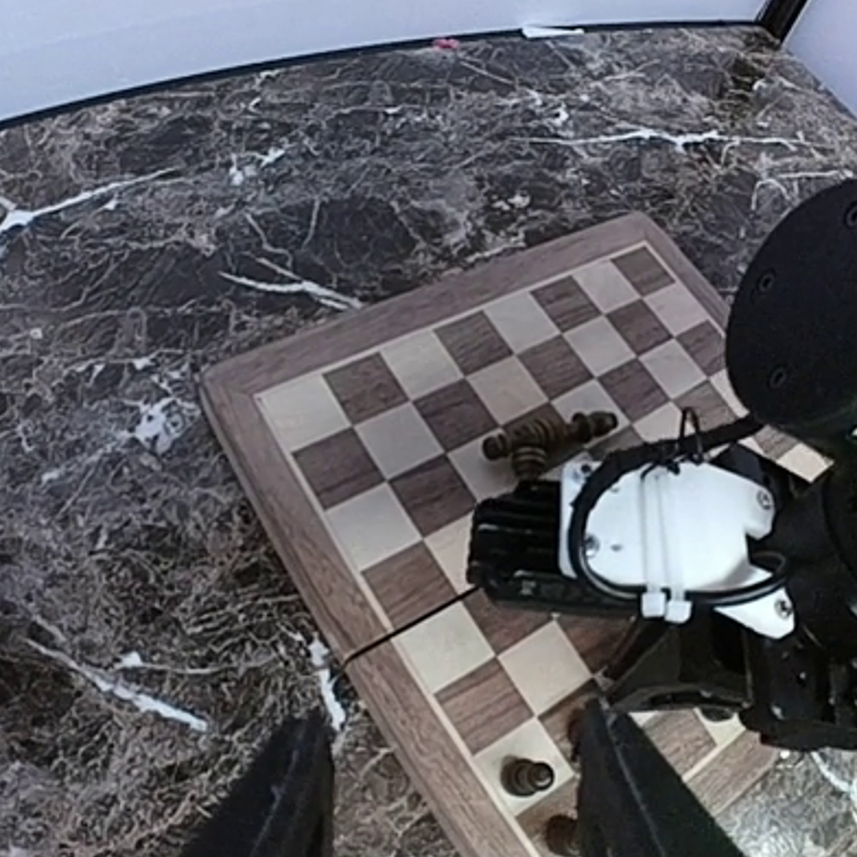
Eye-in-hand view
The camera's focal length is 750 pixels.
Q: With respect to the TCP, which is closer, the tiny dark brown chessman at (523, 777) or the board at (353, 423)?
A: That would be the tiny dark brown chessman.
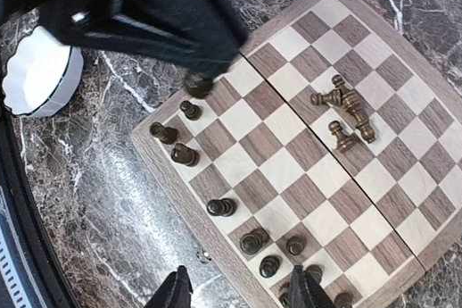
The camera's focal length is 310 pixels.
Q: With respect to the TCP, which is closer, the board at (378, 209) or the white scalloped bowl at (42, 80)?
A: That would be the board.
